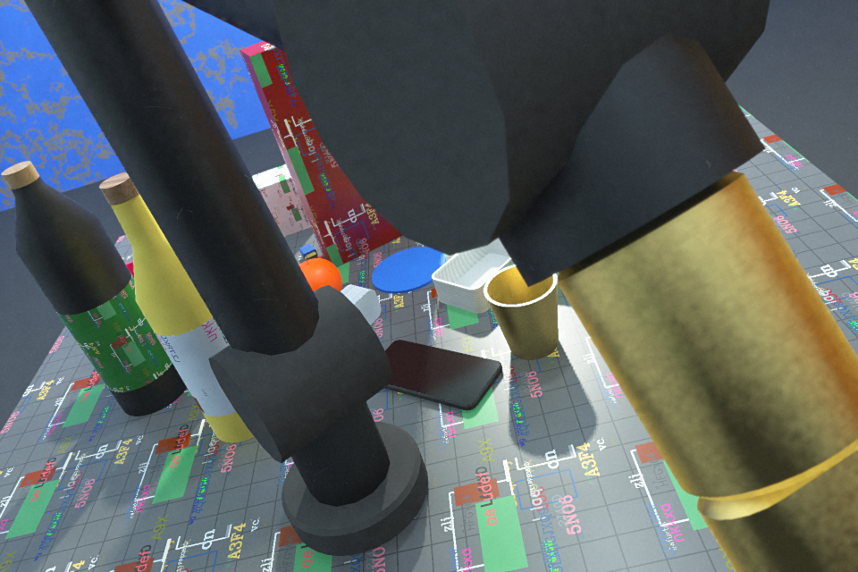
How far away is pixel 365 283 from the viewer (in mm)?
987

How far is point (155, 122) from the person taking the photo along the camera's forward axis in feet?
1.59

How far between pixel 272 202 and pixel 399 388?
479 millimetres

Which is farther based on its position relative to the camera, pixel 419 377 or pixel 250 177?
pixel 419 377

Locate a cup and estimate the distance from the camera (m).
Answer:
(525, 320), 0.732 m

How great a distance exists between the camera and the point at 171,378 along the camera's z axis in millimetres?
873

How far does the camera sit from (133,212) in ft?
2.17

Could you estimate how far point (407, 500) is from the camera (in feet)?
2.05

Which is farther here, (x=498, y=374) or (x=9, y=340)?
(x=9, y=340)

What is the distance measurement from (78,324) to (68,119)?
319.2 cm

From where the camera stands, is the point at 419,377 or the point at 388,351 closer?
the point at 419,377

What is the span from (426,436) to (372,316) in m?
0.22

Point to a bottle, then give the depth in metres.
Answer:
[91,292], 0.783 metres

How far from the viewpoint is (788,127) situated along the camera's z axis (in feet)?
7.61

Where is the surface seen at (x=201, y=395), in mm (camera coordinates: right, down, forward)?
(-234, 113, 754)

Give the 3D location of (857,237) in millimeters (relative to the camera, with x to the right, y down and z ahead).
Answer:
(466, -53, 796)

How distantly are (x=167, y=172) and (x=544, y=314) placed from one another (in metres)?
0.39

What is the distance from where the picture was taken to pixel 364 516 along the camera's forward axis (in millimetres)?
613

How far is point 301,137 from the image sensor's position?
94.4 cm
